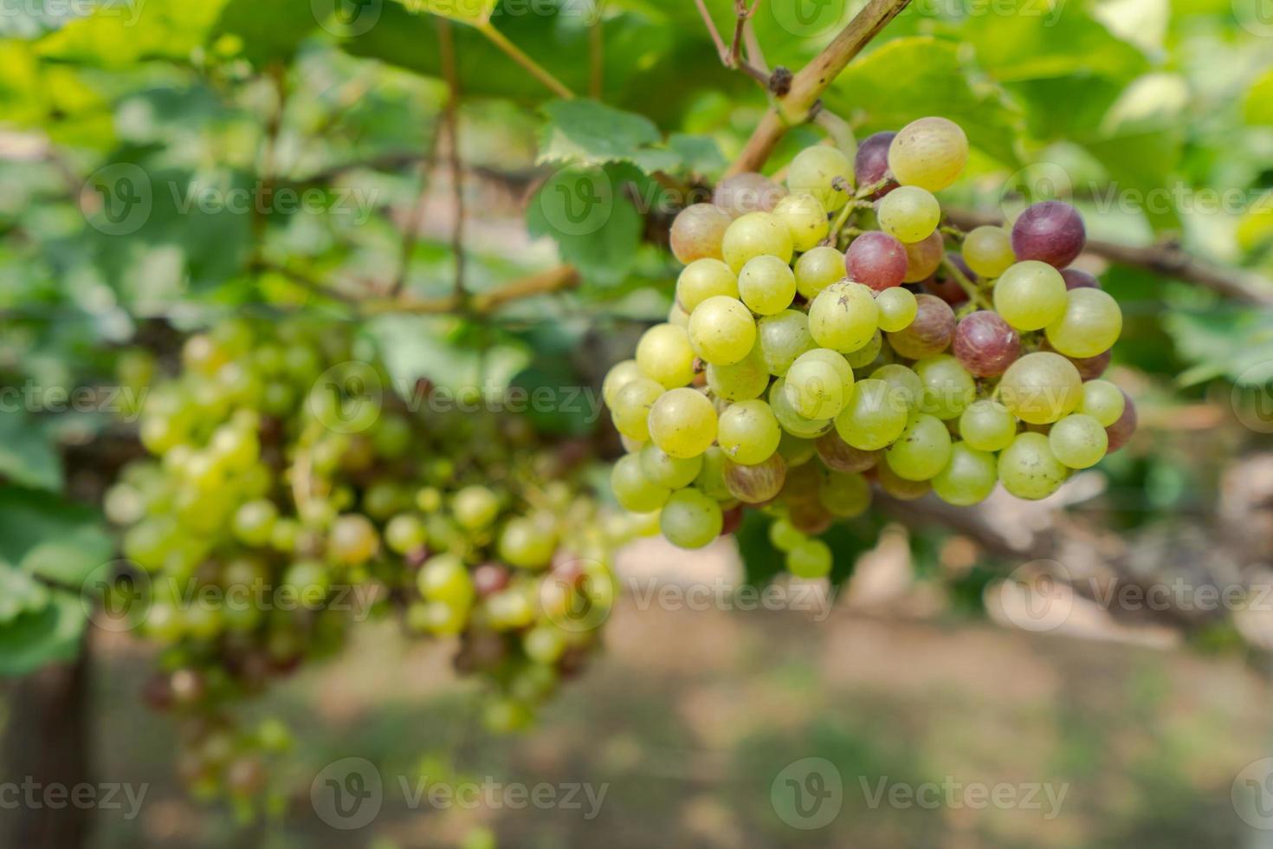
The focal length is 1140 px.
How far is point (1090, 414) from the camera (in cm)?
29.2
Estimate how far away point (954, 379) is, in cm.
29.1
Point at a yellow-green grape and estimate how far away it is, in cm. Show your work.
Location: (1030, 295)
Endpoints: (994, 298), (1064, 293)
Size in the image = √((1064 − 994)² + (298 − 293)²) = 70 px
Physical size ≈ 1.8 cm
Distance = focal length × physical size ÷ size in the image = 1140 × 1.8 ÷ 70 = 29.3 cm
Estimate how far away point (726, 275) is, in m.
0.29
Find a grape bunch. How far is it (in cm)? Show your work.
Location: (863, 350)
Endpoints: (611, 411), (1108, 297)
Size in the image = √((1108 − 611)² + (411 − 297)²) = 510 px
Physical size ≈ 13.0 cm
Distance = focal length × physical size ÷ size in the image = 1140 × 13.0 ÷ 510 = 29.1 cm
